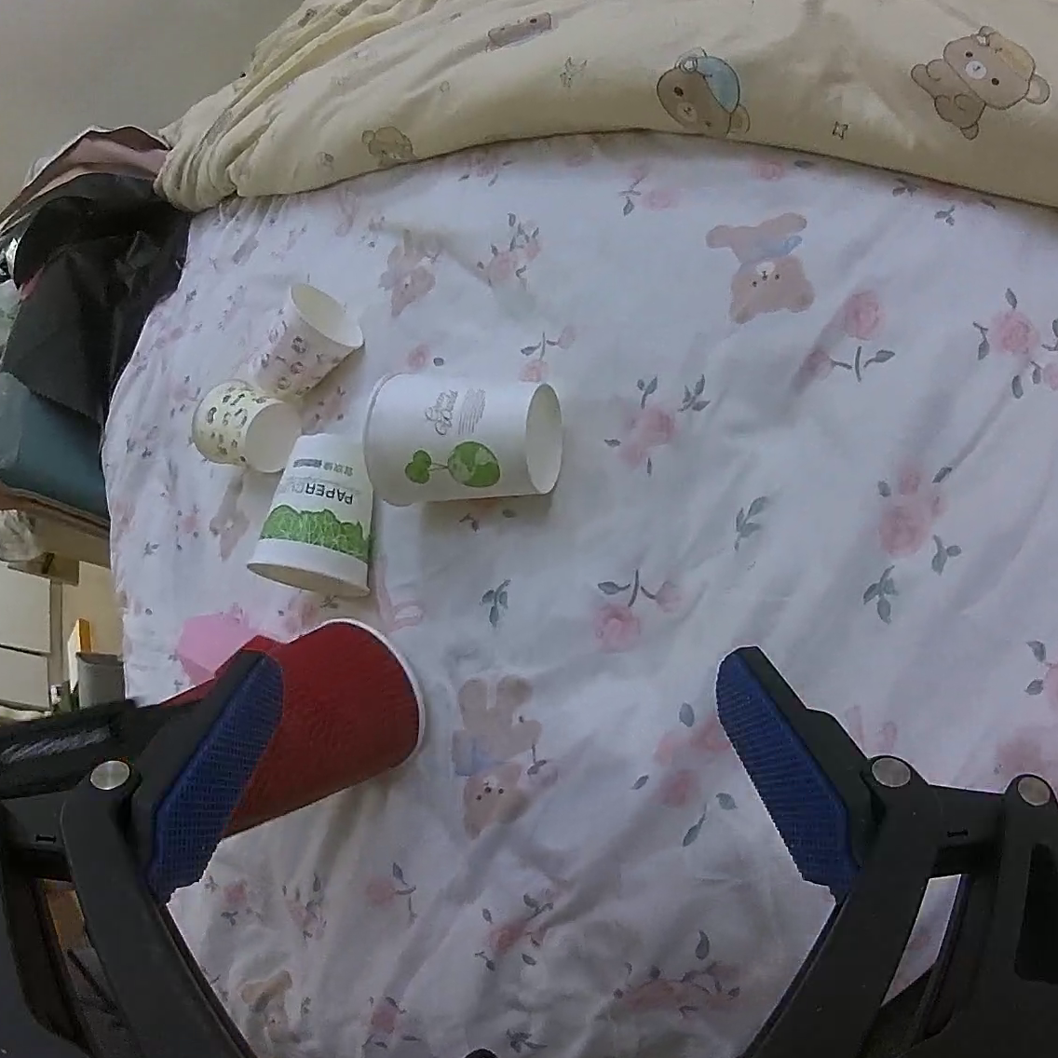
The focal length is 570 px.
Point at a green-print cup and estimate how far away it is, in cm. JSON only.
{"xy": [313, 543], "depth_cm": 29.0}
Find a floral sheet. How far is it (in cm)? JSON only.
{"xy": [939, 446], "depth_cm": 16.7}
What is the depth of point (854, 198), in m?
0.209
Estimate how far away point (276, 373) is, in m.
0.393
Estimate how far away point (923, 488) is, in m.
0.168
